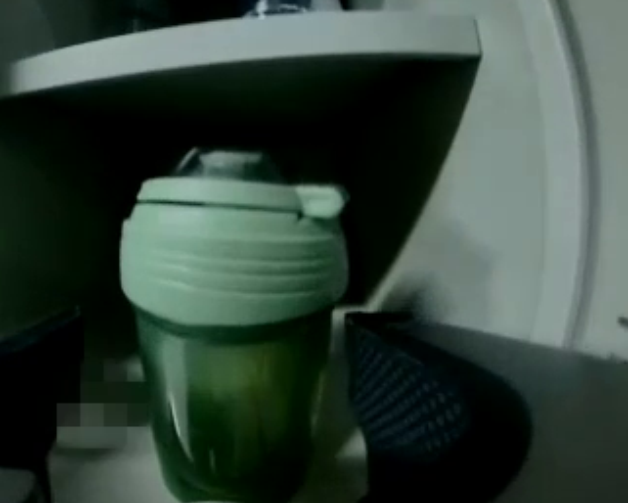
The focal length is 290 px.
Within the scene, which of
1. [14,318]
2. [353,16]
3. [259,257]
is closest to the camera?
[259,257]

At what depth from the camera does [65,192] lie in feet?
0.639

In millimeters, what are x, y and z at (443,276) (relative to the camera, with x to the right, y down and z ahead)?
(72, 16, 174)

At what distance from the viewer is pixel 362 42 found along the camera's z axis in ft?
0.352

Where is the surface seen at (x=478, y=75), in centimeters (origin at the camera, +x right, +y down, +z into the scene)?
(7.9, -7.2, 11.9)

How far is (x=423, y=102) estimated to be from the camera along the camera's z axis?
176 millimetres

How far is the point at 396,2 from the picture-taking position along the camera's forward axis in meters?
0.172

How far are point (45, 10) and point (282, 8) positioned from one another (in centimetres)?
20.4

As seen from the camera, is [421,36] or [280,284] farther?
[421,36]

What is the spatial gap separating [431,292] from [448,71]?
123 millimetres

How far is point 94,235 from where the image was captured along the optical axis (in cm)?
25.1

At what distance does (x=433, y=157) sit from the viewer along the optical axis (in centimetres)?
17.4

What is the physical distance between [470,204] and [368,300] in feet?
0.595

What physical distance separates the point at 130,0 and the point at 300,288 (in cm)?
34.1

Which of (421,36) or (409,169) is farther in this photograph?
(409,169)

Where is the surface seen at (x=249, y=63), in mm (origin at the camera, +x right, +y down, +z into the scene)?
(-23, -78, 106)

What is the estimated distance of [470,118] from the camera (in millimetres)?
132

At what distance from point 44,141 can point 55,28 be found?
0.108 metres

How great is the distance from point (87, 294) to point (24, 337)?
0.262 metres

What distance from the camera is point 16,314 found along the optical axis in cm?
15.1

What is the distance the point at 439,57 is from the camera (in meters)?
0.118

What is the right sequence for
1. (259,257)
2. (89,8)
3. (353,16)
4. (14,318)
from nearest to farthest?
1. (259,257)
2. (353,16)
3. (14,318)
4. (89,8)

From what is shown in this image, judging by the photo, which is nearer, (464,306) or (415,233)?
(464,306)
